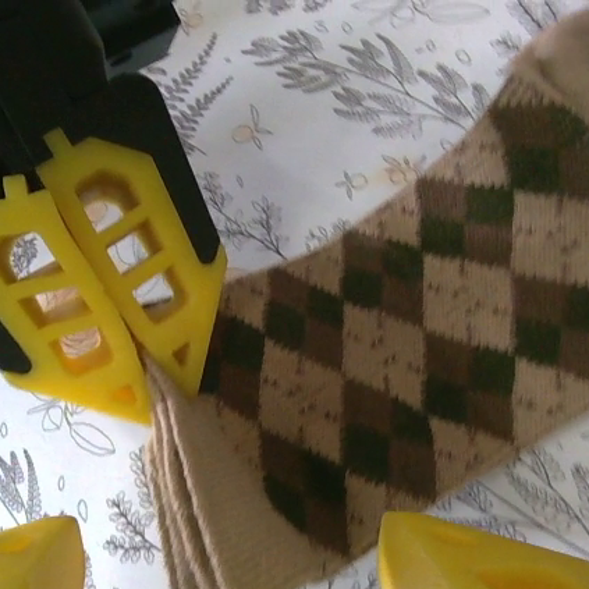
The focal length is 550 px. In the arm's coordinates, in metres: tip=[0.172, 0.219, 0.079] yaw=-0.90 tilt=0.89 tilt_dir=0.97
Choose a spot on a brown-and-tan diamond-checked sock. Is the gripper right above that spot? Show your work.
Brown-and-tan diamond-checked sock: at (385, 365)
Where the gripper would land: (263, 543)
Gap right in the image ≈ 0.027 m
Gap up in the image ≈ 0.046 m
Image right, in the arm's axes = (cos(yaw), sin(yaw)) = (cos(-0.90), sin(-0.90)) = (0.622, -0.783)
Image up, in the arm's axes = (-sin(yaw), cos(yaw)) = (0.783, 0.622)
Move = gap right * image right + gap up * image up = 0.027 * (0.622, -0.783) + 0.046 * (0.783, 0.622) = (0.053, 0.007) m
Target = tip + move = (0.172, 0.219) + (0.053, 0.007) = (0.225, 0.226) m
Length of the move = sqrt(0.053^2 + 0.007^2) = 0.053 m
Lined up (within 0.02 m)? 0.053 >= 0.02, so no
